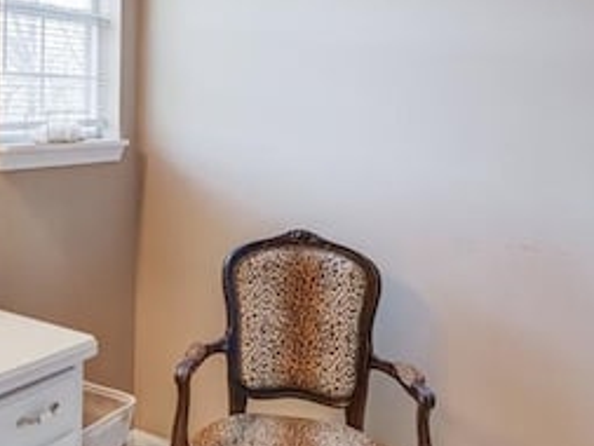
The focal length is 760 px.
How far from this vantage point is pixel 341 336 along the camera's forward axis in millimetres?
2401

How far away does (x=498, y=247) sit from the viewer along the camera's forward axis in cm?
237

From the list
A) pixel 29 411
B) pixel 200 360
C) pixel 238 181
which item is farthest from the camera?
pixel 238 181

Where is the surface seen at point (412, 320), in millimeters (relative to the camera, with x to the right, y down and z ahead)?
(334, 290, 2504)

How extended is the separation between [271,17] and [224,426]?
1.33m

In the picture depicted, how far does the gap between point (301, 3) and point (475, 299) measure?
1075 mm

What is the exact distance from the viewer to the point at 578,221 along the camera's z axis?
2.27 m

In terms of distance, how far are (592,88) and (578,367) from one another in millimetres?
761

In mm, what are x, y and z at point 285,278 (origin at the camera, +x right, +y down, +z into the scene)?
(-50, 166, 2442)

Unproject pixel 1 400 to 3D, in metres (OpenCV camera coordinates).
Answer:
(-0.64, 0.39, 1.60)

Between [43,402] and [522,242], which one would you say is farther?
[522,242]

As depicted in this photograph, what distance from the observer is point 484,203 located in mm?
2369

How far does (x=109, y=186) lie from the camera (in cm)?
276

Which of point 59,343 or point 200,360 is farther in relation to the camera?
point 200,360

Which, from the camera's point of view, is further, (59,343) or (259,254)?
(259,254)

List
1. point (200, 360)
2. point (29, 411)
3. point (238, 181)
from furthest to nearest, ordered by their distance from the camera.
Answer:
point (238, 181), point (200, 360), point (29, 411)

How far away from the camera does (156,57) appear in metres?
2.81

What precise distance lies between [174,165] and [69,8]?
0.71m

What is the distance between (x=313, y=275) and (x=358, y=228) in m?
0.23

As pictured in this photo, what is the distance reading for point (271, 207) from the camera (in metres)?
2.67

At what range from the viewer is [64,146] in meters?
2.48

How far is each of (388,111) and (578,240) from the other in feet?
2.08

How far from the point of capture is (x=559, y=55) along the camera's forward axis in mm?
2221
